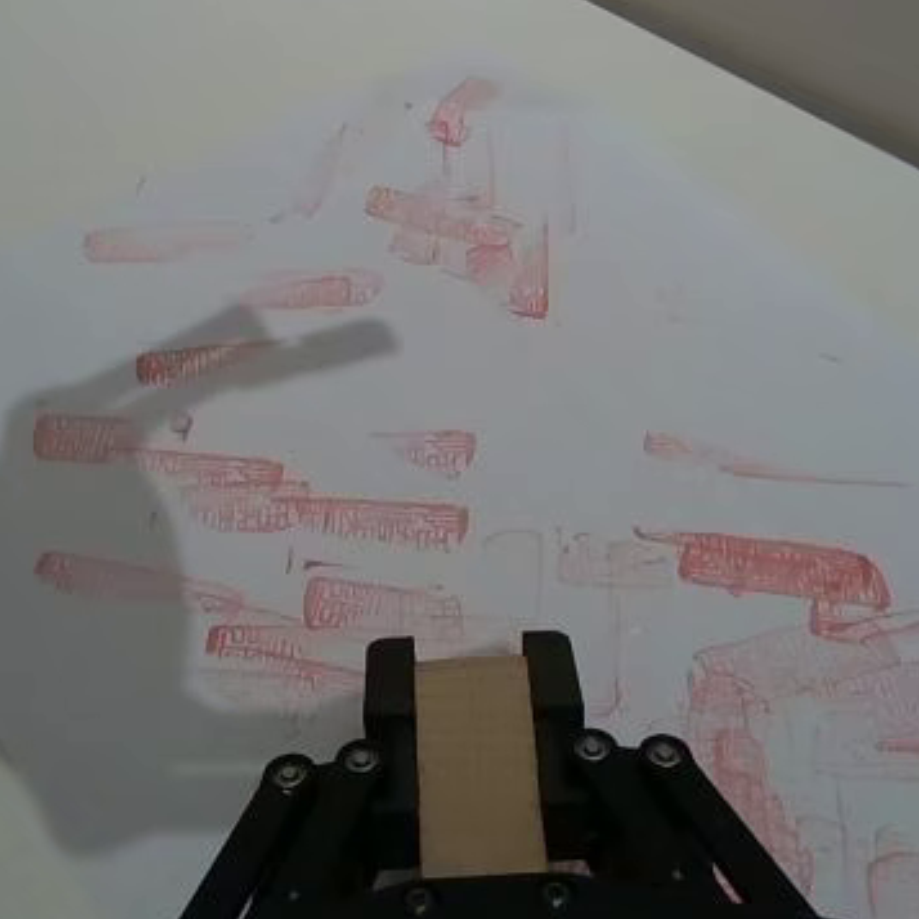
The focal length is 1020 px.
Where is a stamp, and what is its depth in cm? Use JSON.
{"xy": [477, 778], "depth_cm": 14.5}
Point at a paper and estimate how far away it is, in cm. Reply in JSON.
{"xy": [269, 281], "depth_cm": 25.2}
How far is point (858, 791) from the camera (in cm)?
18.1
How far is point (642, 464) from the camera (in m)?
0.22
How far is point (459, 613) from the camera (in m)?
0.20
